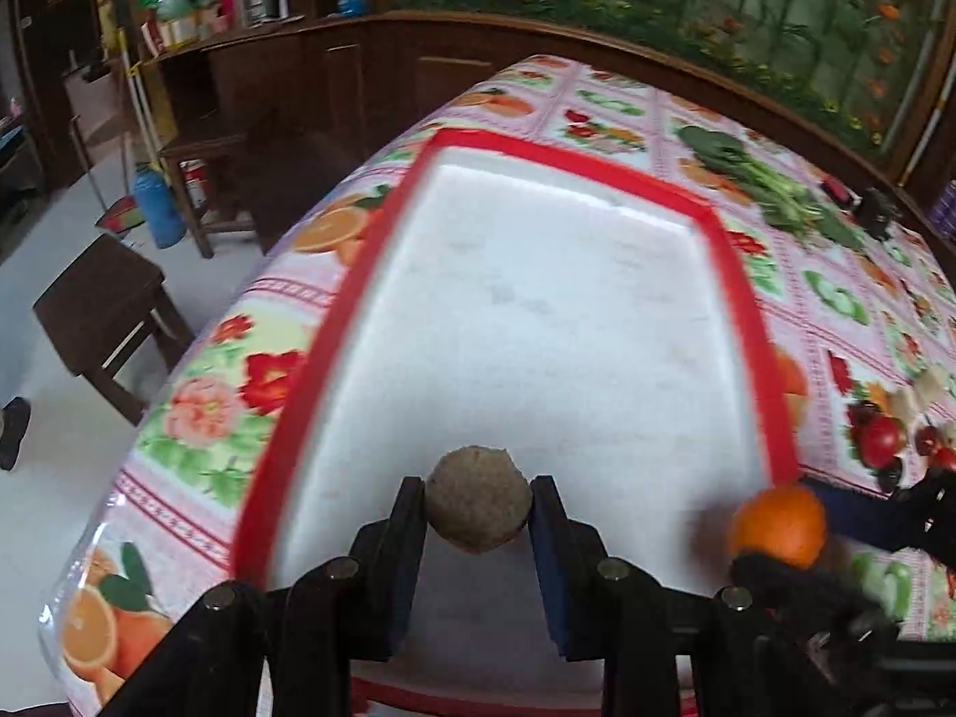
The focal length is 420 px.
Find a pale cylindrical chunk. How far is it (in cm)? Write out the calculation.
Pixel: (475, 493)
Edges: (446, 455), (505, 542)
Size in the image = √((505 - 446)² + (542 - 455)²) = 105 px
Actual size ≈ 2.9 cm
Depth = focal length · actual size / size in the image = 420 · 2.9 / 105 = 11.6 cm
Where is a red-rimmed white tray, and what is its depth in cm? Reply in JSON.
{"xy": [550, 306], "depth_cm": 20.4}
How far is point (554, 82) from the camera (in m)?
0.418
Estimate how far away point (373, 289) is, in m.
0.190
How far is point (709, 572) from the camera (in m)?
0.138
